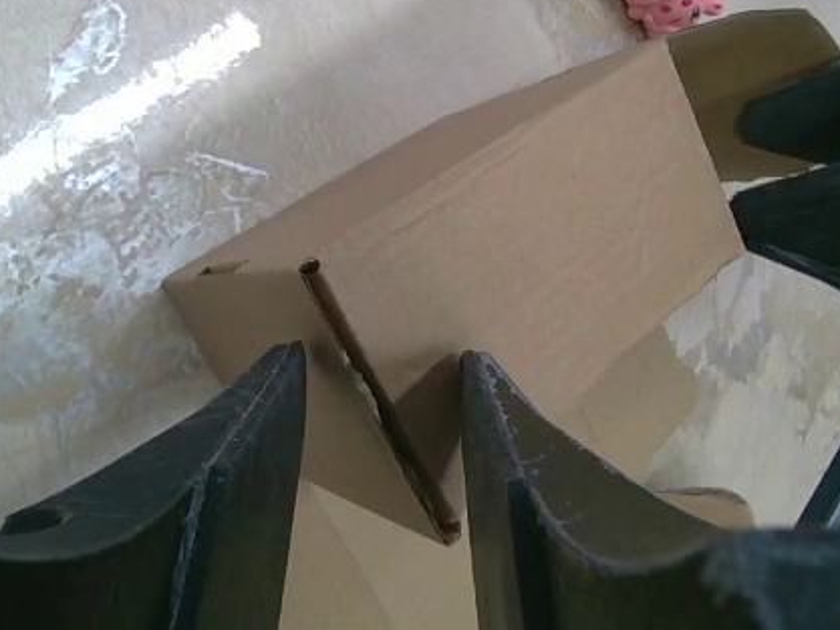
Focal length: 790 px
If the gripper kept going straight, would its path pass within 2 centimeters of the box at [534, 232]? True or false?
false
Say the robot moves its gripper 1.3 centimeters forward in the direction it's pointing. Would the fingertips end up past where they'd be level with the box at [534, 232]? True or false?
false
